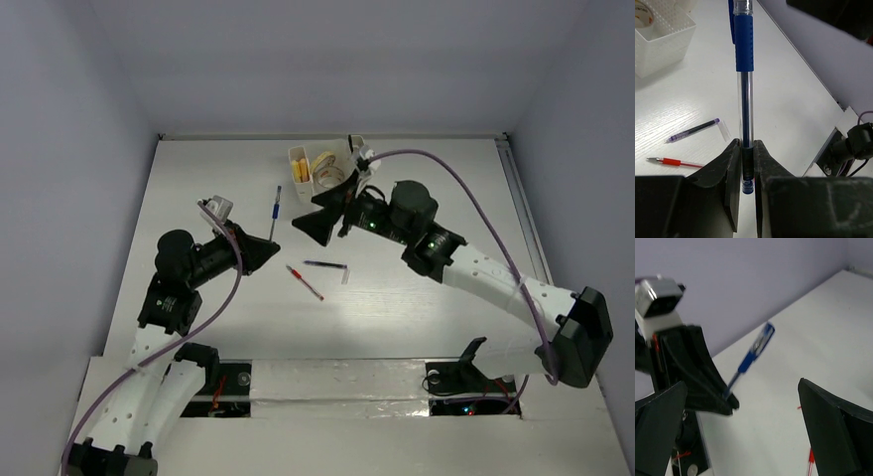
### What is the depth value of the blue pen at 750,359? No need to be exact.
8 inches.

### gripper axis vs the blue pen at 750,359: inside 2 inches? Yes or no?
Yes.

